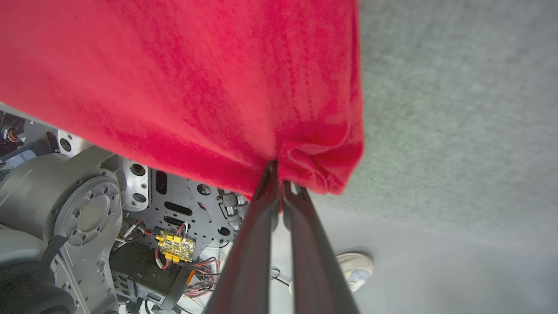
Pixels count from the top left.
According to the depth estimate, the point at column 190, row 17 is 7.7 centimetres from the camera.
